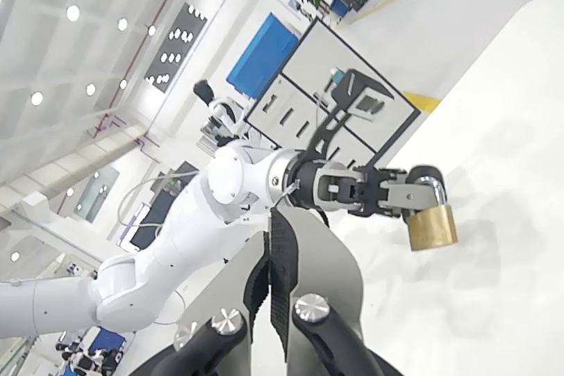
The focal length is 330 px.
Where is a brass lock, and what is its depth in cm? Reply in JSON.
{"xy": [431, 229], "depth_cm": 31.4}
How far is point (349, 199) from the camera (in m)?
0.36
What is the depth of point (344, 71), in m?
2.07
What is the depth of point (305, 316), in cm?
9.4
